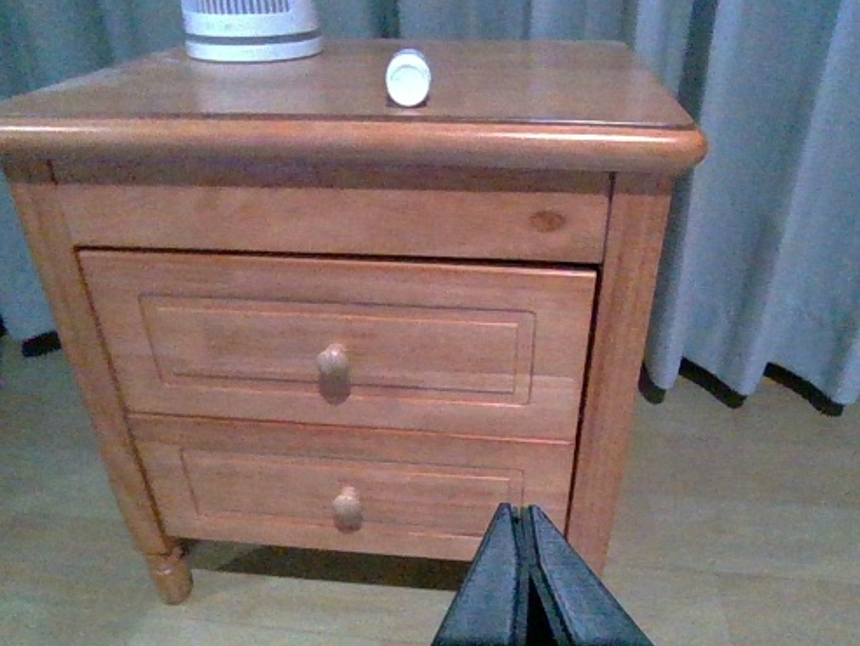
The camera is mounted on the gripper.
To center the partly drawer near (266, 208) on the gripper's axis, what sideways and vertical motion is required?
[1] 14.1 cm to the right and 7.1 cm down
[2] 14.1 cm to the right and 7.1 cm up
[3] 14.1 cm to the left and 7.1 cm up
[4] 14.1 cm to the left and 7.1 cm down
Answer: 4
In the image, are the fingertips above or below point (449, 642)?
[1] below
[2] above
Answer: 2
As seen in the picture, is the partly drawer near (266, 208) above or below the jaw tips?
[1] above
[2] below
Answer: 1
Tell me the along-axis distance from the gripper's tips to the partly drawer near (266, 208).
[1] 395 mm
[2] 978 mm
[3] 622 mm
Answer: 1
